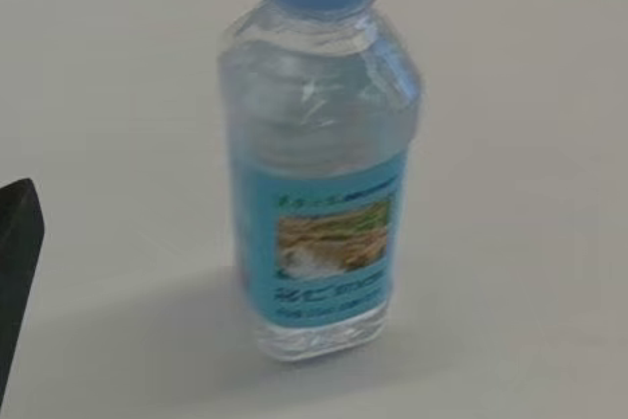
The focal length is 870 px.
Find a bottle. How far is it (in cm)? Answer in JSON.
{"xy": [316, 70], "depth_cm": 24.7}
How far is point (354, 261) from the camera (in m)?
0.30
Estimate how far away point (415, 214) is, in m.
0.40
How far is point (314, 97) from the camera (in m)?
0.25
